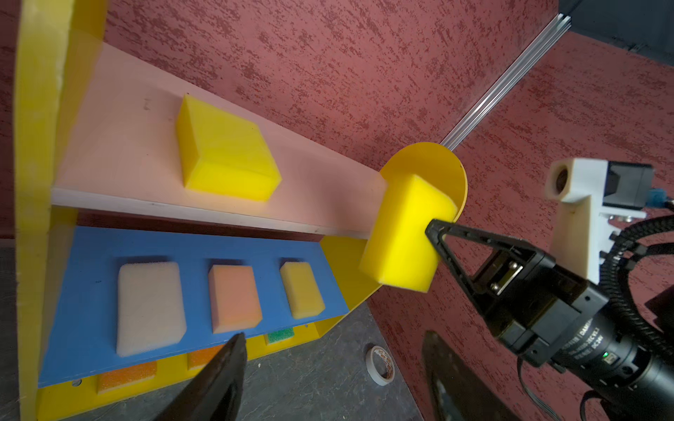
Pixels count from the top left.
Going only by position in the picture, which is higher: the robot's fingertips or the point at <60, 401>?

the robot's fingertips

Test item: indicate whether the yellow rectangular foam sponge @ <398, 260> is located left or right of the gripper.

right

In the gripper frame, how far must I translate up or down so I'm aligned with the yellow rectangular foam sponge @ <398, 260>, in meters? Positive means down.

0.036

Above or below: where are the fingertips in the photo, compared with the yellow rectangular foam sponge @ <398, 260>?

below

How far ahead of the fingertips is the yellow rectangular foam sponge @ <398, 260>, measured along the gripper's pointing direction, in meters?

0.095

